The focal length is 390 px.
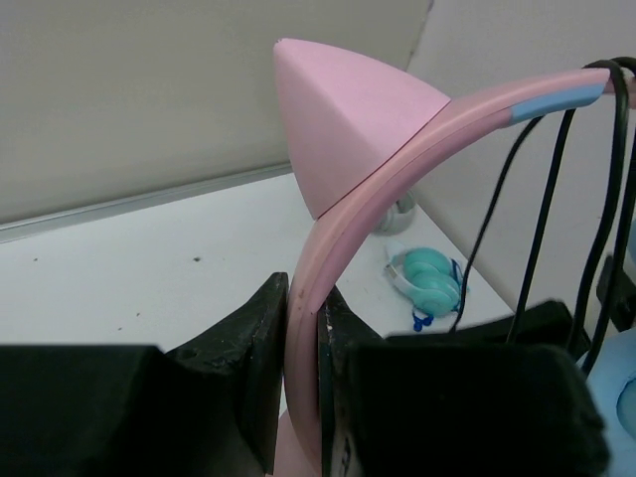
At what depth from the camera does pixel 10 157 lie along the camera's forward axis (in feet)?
1.91

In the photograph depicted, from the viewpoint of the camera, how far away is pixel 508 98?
9.1 centimetres

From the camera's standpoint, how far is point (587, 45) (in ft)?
1.87

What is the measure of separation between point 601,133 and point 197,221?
69.2 centimetres

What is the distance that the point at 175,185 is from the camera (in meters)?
0.80

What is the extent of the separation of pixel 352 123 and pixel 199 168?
0.75 meters

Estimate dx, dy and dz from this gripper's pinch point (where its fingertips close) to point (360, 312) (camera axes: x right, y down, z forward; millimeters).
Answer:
(82, 110, 555)

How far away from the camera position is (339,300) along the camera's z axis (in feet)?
0.38

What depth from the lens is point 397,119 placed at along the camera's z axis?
9.8 cm

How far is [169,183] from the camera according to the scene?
78.6 centimetres

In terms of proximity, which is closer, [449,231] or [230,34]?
[230,34]

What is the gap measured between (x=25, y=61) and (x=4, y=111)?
0.274 feet

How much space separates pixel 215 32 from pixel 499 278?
2.317 feet

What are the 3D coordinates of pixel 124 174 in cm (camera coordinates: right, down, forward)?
(-35.5, -12.4, 71.3)

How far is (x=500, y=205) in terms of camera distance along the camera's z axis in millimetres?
767

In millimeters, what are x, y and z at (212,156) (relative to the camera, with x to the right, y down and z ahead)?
(-214, -173, 789)

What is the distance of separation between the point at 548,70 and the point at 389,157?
2.250 feet

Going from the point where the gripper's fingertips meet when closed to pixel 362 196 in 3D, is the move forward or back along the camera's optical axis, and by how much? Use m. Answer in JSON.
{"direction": "back", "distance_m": 0.050}

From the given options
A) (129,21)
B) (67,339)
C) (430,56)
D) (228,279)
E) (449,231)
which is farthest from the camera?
(449,231)

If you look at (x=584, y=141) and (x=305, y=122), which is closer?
(x=305, y=122)

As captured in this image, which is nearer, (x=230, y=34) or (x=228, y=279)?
(x=230, y=34)

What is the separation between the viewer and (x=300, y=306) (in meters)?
0.11

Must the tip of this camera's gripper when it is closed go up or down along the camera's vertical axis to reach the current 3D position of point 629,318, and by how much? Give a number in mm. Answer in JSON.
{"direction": "down", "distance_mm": 30}

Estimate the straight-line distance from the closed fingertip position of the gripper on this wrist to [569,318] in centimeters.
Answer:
20.3

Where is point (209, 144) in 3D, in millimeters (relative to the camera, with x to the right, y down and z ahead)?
(-212, -190, 759)

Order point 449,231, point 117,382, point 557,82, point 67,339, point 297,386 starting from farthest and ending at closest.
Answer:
point 449,231
point 67,339
point 297,386
point 557,82
point 117,382

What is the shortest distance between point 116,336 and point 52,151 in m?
0.31
